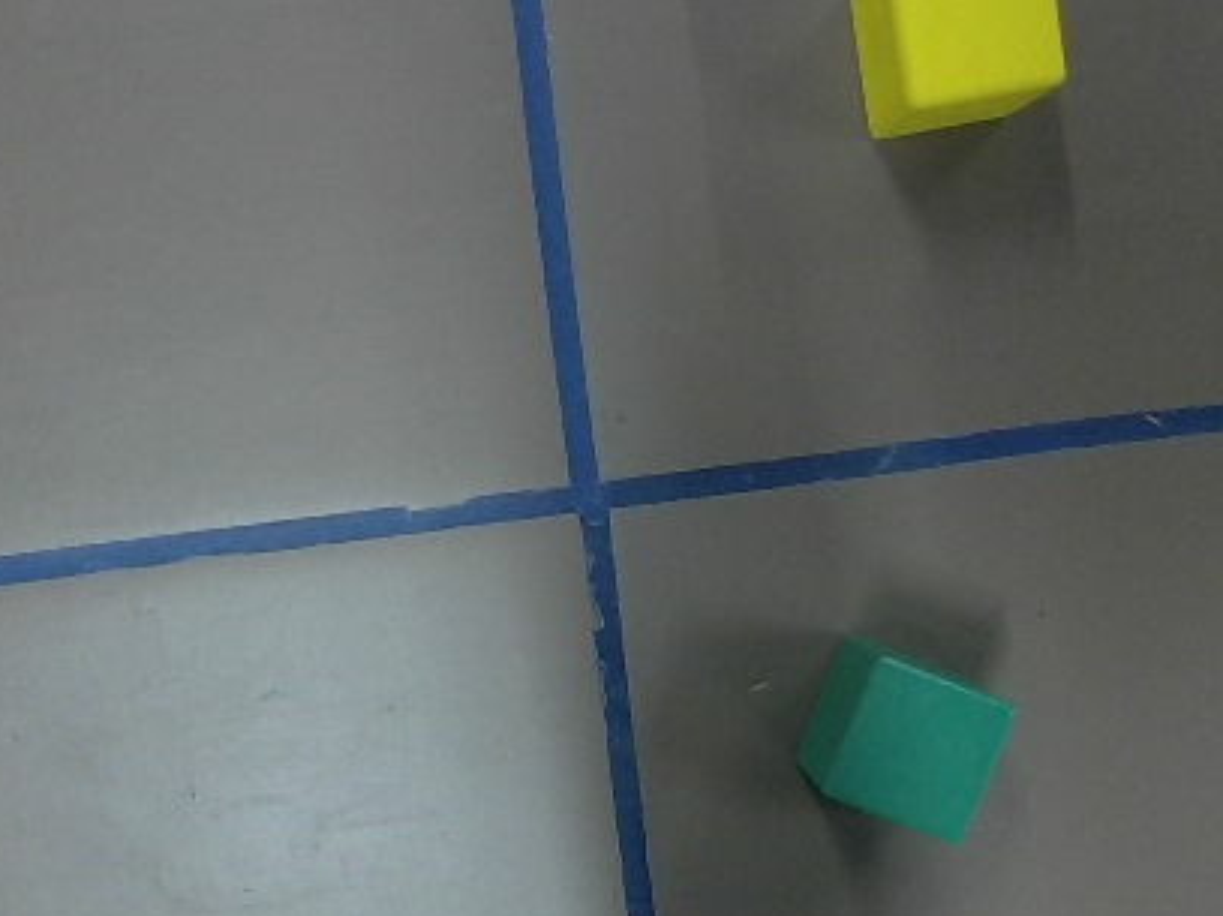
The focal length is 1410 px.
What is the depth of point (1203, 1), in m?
0.454
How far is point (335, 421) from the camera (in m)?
0.468
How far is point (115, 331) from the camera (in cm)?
46.0
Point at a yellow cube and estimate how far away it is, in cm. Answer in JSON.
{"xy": [963, 25], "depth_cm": 41.5}
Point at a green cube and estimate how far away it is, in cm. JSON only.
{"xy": [905, 737], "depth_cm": 43.6}
